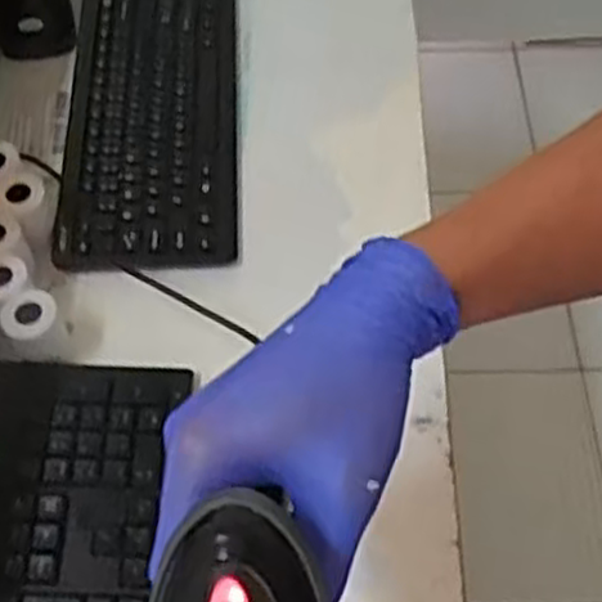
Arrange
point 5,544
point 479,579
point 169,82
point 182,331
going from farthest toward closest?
point 479,579
point 169,82
point 182,331
point 5,544

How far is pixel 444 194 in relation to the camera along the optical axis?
5.670ft

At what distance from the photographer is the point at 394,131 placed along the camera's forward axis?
724 millimetres

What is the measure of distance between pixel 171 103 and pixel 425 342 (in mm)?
421

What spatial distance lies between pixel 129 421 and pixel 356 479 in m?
0.292

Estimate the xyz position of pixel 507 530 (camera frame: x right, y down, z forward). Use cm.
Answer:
(29.5, 32.8, 135.6)

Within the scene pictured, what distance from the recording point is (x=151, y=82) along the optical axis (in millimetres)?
739

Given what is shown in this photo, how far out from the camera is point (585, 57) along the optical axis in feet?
6.162

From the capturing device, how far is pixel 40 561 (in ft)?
1.818

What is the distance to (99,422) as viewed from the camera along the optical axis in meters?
0.601

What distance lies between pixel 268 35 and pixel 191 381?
32.5cm

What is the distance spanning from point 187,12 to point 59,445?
15.03 inches

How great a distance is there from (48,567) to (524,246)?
346 mm

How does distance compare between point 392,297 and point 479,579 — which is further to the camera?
point 479,579

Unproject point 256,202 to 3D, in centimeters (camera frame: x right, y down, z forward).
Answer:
(-3.4, -7.4, 69.8)

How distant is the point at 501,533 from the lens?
4.449ft

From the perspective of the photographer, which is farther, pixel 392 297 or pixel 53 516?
pixel 53 516

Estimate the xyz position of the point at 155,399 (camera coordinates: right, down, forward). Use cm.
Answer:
(-9.7, 6.5, 61.4)

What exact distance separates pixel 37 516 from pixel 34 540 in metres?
0.016

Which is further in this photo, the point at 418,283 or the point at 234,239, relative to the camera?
the point at 234,239

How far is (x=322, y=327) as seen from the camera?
0.364 meters

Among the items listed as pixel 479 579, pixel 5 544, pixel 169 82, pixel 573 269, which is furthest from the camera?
pixel 479 579

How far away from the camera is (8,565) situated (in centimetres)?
55.0
